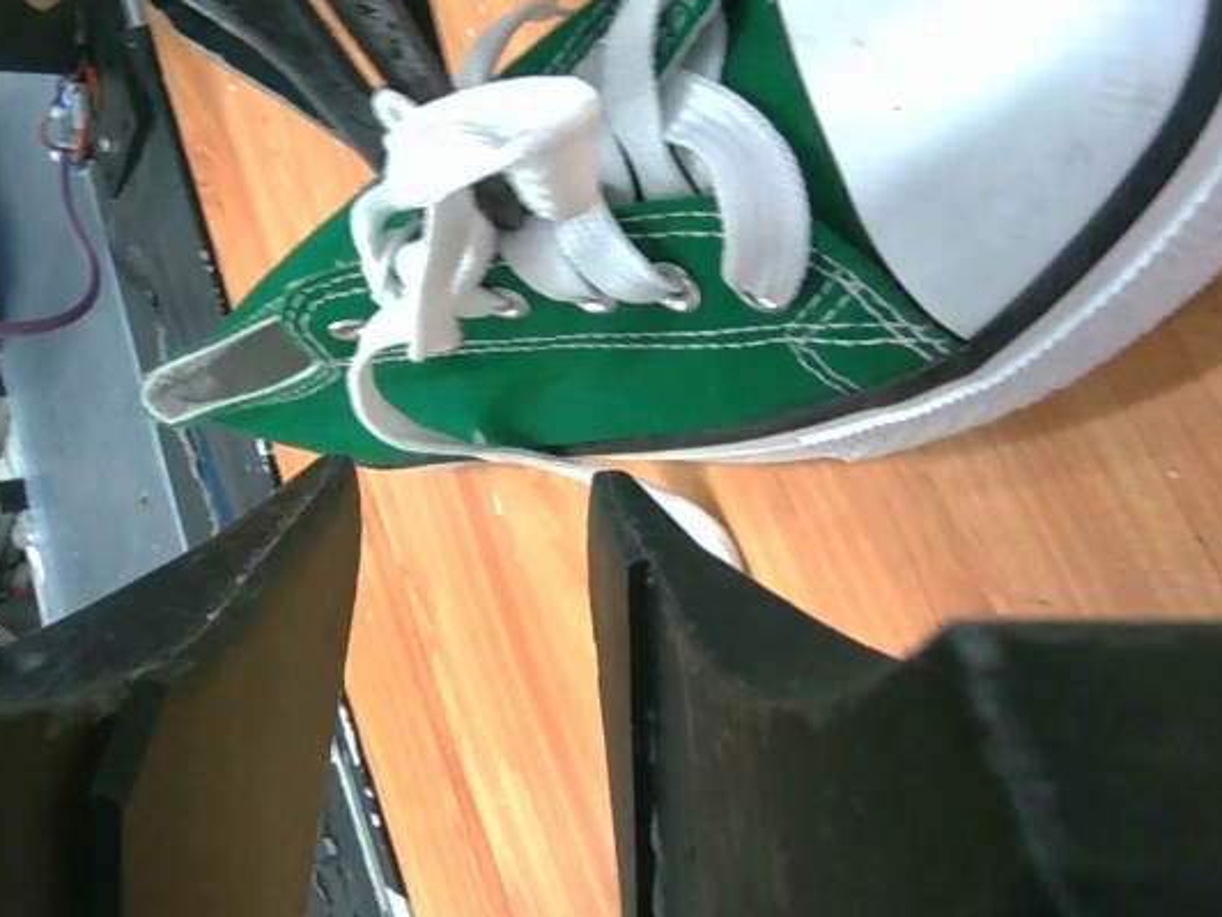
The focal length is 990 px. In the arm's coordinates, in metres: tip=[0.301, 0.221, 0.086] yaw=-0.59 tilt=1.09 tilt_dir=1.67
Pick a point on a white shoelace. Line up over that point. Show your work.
White shoelace: at (664, 159)
Going straight down, the gripper lands at: (676, 441)
Gap right in the image ~ 0.015 m
Gap up in the image ~ 0.048 m
Image right, in the arm's axes = (cos(yaw), sin(yaw)) = (cos(-0.59), sin(-0.59)) = (0.831, -0.556)
Image up, in the arm's axes = (-sin(yaw), cos(yaw)) = (0.556, 0.831)
Move = gap right * image right + gap up * image up = 0.015 * (0.831, -0.556) + 0.048 * (0.556, 0.831) = (0.039, 0.032) m
New position = tip + move = (0.301, 0.221) + (0.039, 0.032) = (0.340, 0.253) m
Distance to move = sqrt(0.039**2 + 0.032**2) = 0.050 m
Lined up to begin with (within 0.02 m)? 0.050 >= 0.02, so no
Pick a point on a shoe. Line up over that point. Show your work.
Shoe: at (936, 113)
Going straight down, the gripper lands at: (676, 441)
Gap right in the image ~ 0.056 m
Gap up in the image ~ 0.051 m
Image right, in the arm's axes = (cos(yaw), sin(yaw)) = (cos(-0.59), sin(-0.59)) = (0.831, -0.556)
Image up, in the arm's axes = (-sin(yaw), cos(yaw)) = (0.556, 0.831)
Move = gap right * image right + gap up * image up = 0.056 * (0.831, -0.556) + 0.051 * (0.556, 0.831) = (0.075, 0.011) m
New position = tip + move = (0.301, 0.221) + (0.075, 0.011) = (0.376, 0.232) m
Distance to move = sqrt(0.075**2 + 0.011**2) = 0.076 m
Lined up to begin with (within 0.02 m)? 0.076 >= 0.02, so no
